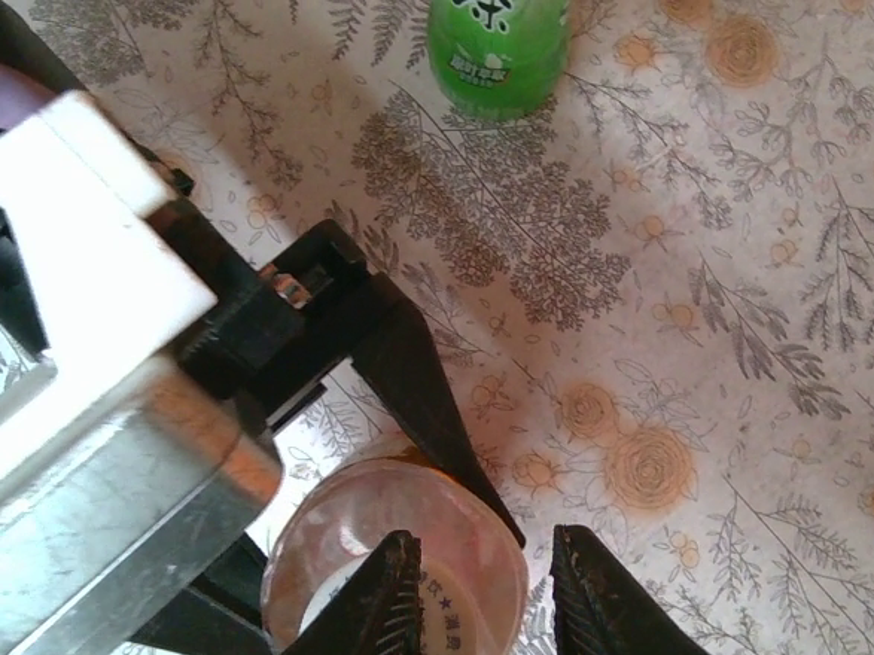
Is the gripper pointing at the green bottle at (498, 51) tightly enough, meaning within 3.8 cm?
No
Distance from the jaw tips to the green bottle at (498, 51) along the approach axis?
19.4 cm
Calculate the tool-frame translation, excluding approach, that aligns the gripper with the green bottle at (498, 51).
Right 0.5 cm, up 7.9 cm
